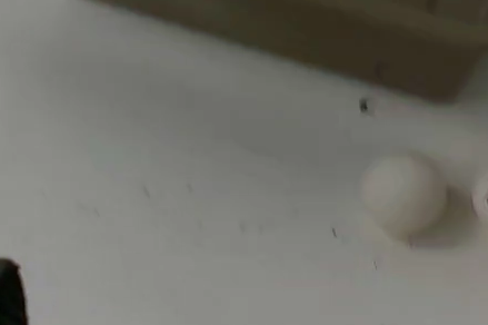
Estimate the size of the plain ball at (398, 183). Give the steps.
True size: about 3.8 cm
Endpoints: (384, 157), (424, 229)
Apparent size = sqrt((424 - 384)^2 + (229 - 157)^2) = 82 px
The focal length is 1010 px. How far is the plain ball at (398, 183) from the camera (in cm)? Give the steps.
Distance from the camera = focal length * true size / apparent size = 1010 * 3.8 / 82 = 46.8 cm
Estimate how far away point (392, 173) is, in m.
0.472
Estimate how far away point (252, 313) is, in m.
0.464
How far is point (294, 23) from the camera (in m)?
0.507
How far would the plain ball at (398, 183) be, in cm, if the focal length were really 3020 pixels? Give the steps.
Distance from the camera = focal length * true size / apparent size = 3020 * 3.8 / 82 = 140.0 cm
